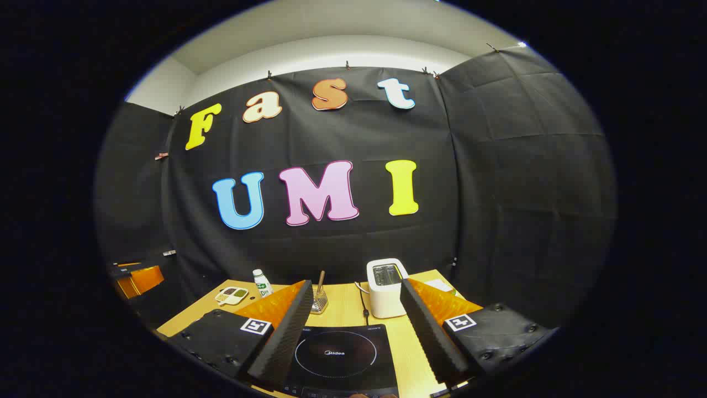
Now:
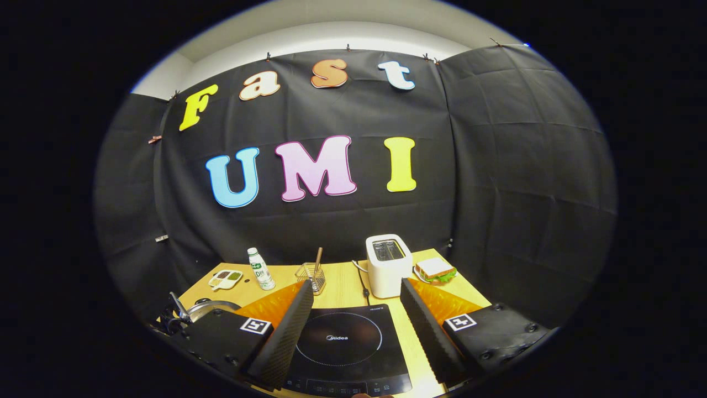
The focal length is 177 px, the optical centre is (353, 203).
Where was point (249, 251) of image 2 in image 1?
[255, 272]
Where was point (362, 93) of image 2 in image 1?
[362, 114]
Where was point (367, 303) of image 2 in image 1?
[365, 322]
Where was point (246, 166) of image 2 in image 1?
[251, 190]
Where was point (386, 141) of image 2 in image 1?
[388, 165]
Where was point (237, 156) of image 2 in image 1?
[243, 179]
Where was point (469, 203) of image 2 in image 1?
[472, 222]
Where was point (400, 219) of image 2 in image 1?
[402, 241]
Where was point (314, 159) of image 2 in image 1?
[316, 185]
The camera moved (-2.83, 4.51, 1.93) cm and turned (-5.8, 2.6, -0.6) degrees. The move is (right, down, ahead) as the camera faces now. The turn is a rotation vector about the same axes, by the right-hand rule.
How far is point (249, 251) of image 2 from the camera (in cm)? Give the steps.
Same point in image 1: (255, 272)
Lens distortion: too large to triangulate
Depth ≈ 55.3 cm
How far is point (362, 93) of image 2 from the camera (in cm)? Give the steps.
Same point in image 1: (362, 114)
Lens distortion: too large to triangulate
Depth ≈ 77.8 cm
